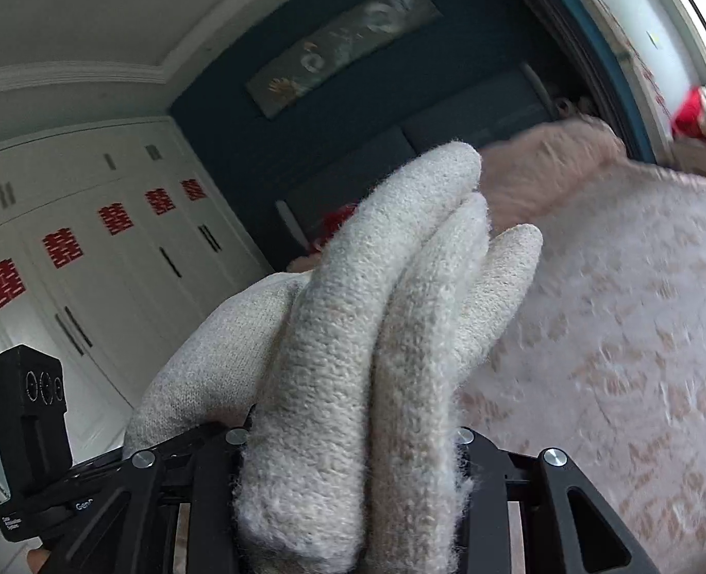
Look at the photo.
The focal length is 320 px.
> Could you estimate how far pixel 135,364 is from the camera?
~4.0 feet
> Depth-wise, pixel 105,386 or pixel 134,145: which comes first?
Pixel 105,386
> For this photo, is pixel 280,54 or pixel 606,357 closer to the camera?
Pixel 606,357
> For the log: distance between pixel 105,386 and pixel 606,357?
~5.6 feet
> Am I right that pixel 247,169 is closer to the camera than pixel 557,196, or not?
No
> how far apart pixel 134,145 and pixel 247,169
~2.9 feet
